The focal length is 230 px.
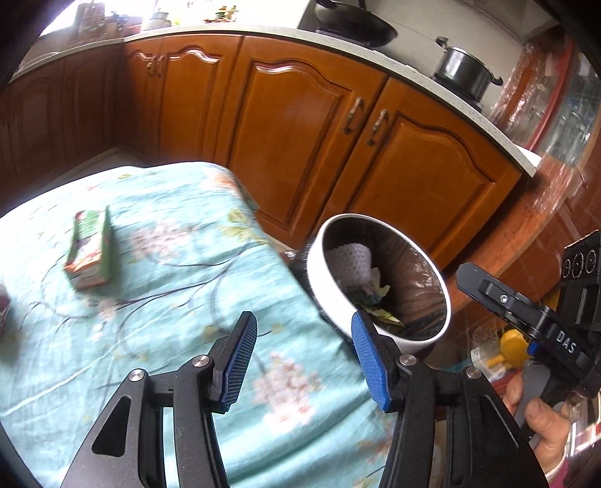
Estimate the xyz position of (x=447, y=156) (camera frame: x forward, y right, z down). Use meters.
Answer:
(0.428, 0.320, -0.202)

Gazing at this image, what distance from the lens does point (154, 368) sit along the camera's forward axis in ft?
0.43

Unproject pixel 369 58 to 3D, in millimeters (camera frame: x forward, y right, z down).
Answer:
(377, 143, -412)

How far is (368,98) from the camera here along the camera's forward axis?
1.448ft

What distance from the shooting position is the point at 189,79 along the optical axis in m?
0.60

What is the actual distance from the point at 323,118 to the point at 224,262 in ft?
1.52

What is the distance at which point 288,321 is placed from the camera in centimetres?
20.0

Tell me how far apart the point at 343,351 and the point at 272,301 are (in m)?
0.08

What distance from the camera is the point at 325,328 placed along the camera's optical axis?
0.20 meters

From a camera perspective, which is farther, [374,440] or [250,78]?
[250,78]

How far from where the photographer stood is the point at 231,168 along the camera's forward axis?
0.73m

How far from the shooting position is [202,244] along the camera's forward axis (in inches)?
8.72

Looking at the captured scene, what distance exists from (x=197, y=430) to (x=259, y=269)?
0.612ft

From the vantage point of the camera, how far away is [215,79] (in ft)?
1.87

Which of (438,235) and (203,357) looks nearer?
(203,357)

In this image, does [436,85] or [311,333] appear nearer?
[311,333]

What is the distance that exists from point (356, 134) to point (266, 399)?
541 millimetres
